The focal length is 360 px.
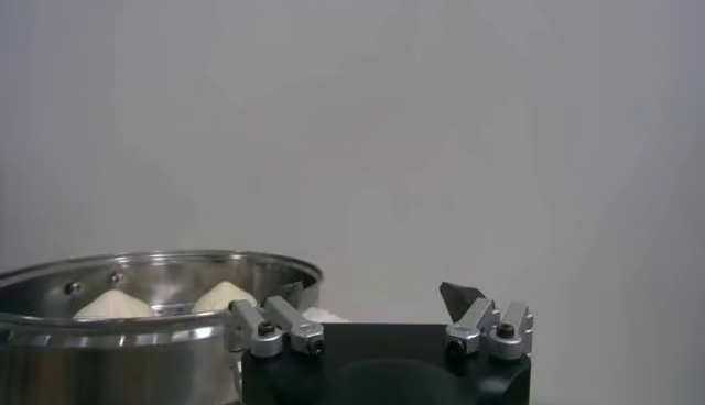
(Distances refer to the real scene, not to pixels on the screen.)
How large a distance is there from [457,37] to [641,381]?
0.56m

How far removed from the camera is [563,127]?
1.692 ft

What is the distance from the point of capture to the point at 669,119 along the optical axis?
47.5 centimetres

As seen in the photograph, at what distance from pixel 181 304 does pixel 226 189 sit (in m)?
0.28

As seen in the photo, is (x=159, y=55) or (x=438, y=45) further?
(x=159, y=55)

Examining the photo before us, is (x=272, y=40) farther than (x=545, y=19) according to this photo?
Yes

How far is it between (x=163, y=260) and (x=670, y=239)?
2.206 ft

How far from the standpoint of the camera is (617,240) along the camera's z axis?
1.631ft

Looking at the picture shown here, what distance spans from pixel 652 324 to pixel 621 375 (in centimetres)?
8.4

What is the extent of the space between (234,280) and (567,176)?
48.6 centimetres

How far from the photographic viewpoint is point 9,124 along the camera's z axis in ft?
2.94

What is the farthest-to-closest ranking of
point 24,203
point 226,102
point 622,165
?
point 24,203 > point 226,102 > point 622,165

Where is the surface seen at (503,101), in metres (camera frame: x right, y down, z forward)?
(0.222, -0.154, 0.541)

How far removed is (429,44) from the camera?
0.57 meters

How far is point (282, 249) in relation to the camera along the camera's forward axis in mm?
659

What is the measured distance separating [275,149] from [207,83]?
205 mm

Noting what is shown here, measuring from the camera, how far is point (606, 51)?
1.633 ft

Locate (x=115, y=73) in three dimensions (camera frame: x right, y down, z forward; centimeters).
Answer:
(-53.0, -28.7, 78.4)

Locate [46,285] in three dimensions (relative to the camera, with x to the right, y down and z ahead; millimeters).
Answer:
(-326, 86, 376)

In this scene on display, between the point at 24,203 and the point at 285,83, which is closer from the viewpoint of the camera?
the point at 285,83

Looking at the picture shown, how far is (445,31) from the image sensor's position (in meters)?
0.56

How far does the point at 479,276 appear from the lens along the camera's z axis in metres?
0.56

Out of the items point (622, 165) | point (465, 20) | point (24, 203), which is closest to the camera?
point (622, 165)
